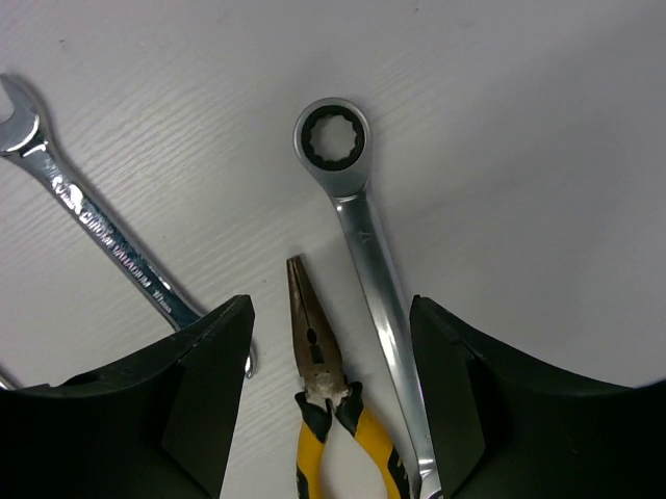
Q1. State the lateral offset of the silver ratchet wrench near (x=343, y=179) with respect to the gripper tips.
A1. 6 millimeters right

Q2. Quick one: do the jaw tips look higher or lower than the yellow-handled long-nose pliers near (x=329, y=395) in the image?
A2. higher

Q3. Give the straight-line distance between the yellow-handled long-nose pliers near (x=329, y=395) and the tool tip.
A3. 67 millimeters

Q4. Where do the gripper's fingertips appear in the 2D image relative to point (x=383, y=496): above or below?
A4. above

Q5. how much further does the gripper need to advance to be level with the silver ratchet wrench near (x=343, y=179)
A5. 50 millimeters

